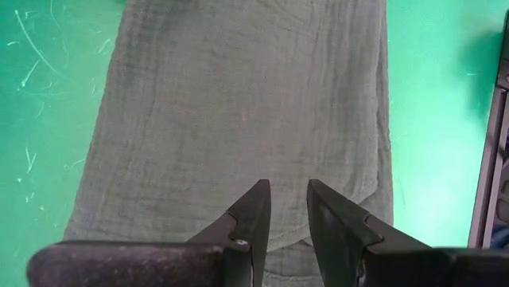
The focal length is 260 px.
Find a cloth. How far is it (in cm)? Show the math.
Pixel: (246, 99)
Edge pixels: (91, 143), (389, 143)
Size in the image = 389 − 91 = 298 px
Actual size ≈ 20.9 cm
Depth = focal length × actual size ÷ size in the image = 260 × 20.9 ÷ 298 = 18.2 cm
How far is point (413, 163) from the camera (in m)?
0.21
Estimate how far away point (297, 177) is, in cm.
18.5
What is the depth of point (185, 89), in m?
0.19
